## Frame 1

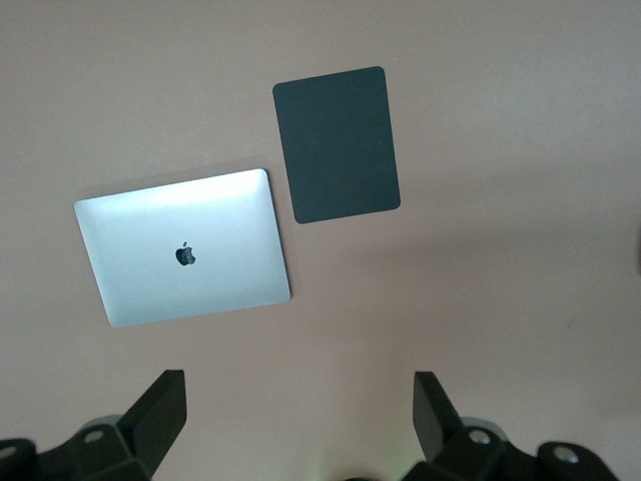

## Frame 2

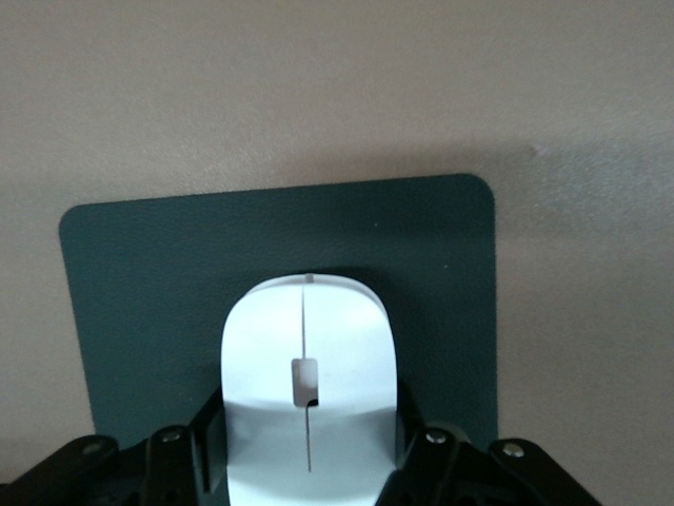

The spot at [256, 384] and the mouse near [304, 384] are 1.5 centimetres apart.
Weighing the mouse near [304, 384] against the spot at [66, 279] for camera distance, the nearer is the mouse near [304, 384].
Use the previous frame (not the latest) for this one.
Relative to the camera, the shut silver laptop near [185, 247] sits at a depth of 61.0 centimetres.
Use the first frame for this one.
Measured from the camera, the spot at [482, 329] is 64.0 centimetres away.
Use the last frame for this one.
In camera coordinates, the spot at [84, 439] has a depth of 10.9 centimetres.
